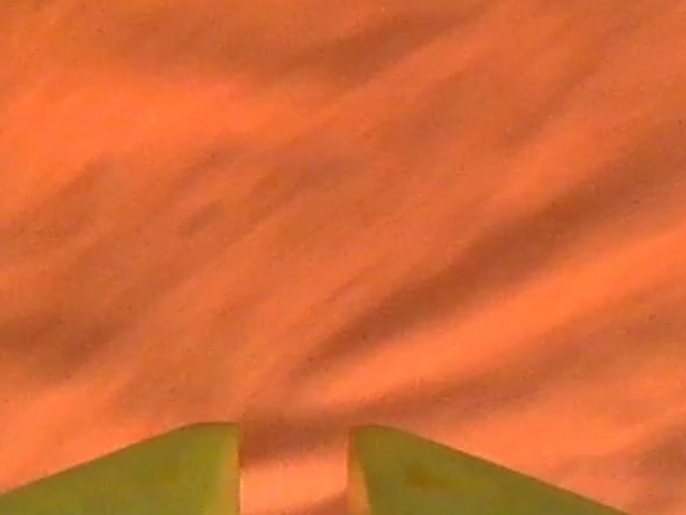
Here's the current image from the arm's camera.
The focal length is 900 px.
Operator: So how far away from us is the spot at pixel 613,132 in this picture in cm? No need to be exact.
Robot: 19 cm
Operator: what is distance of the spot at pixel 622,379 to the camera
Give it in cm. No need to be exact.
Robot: 22 cm
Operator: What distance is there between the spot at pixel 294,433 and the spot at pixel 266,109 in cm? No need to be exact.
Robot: 7 cm
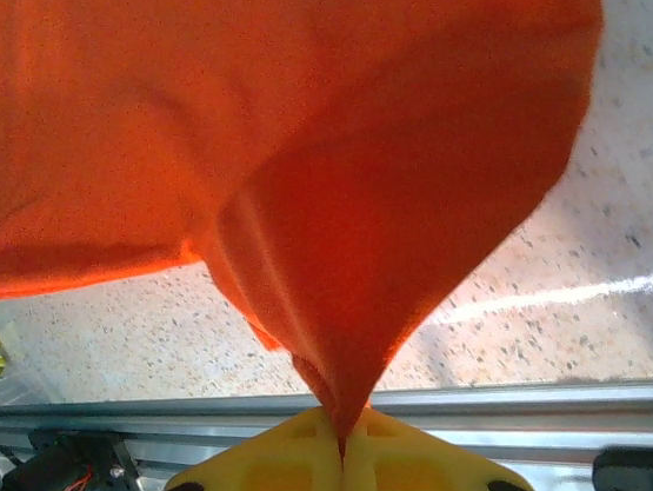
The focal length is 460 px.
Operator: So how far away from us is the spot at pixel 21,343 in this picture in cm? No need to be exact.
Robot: 50 cm
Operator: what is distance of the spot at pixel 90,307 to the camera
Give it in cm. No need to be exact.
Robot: 40 cm
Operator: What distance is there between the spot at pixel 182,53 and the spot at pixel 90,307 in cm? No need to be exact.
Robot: 25 cm
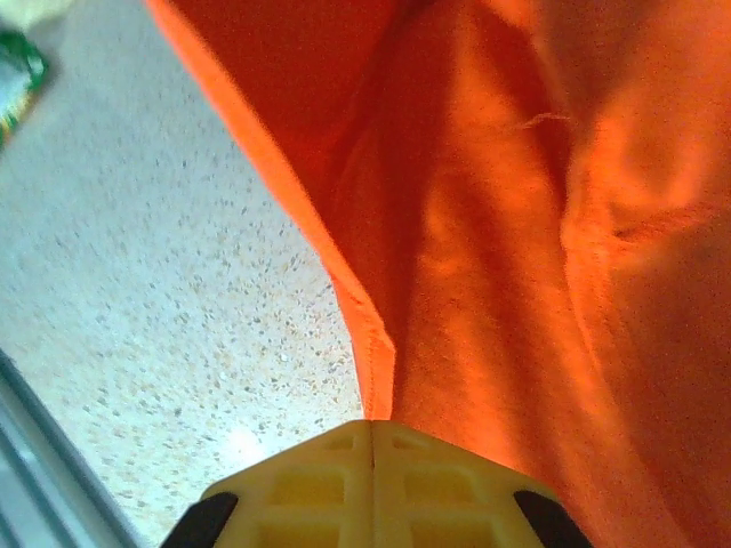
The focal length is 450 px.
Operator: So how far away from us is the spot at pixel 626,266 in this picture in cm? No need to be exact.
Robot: 20 cm
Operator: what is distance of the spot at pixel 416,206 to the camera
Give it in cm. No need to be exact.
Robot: 24 cm
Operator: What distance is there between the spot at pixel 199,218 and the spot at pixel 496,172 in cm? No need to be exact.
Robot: 20 cm
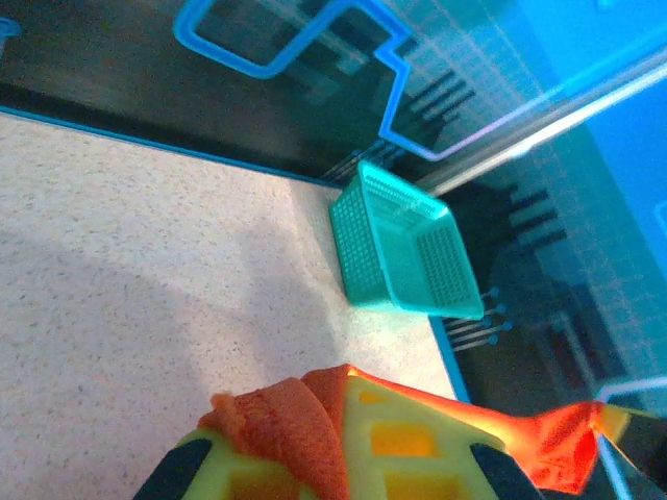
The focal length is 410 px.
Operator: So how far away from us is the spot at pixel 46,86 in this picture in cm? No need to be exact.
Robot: 40 cm
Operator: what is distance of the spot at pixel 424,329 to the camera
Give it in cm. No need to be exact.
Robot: 84 cm
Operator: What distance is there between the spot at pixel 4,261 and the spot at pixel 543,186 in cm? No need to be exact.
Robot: 85 cm
